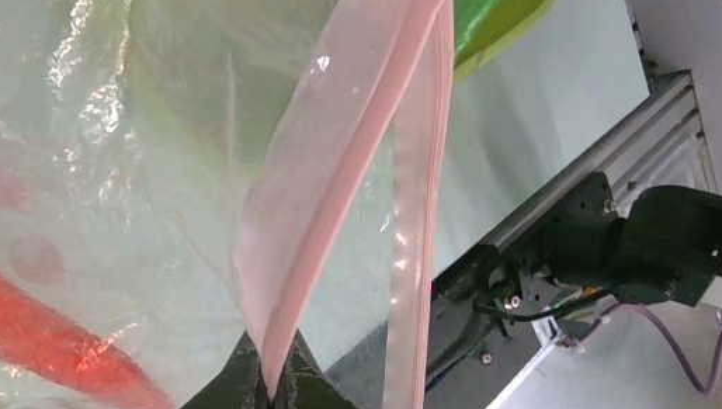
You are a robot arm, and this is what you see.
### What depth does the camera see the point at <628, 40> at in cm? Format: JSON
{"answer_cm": 68.9}

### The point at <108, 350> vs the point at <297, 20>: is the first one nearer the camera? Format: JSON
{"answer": true}

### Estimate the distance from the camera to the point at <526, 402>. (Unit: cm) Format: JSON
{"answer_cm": 57.6}

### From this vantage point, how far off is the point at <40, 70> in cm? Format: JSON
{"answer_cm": 32.2}

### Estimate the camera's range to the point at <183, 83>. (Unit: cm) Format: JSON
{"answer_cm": 37.4}

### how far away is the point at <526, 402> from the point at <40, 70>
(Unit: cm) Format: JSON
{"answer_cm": 49.3}

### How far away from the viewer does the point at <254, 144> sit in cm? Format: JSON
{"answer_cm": 39.6}

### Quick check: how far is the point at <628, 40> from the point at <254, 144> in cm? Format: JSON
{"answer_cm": 47.3}

